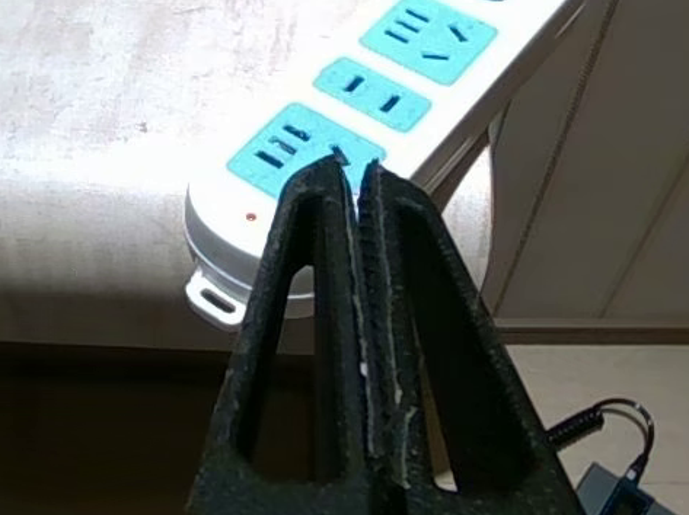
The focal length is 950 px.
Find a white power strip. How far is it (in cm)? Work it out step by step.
Pixel: (389, 98)
Edge pixels: (313, 48), (433, 189)
Apparent size = √((433 - 313)² + (189 - 48)²) = 185 px
Physical size ≈ 5.6 cm
Distance = focal length × physical size / apparent size = 950 × 5.6 / 185 = 28.8 cm
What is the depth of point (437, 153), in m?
0.263
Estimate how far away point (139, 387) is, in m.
1.051
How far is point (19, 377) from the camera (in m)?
1.056
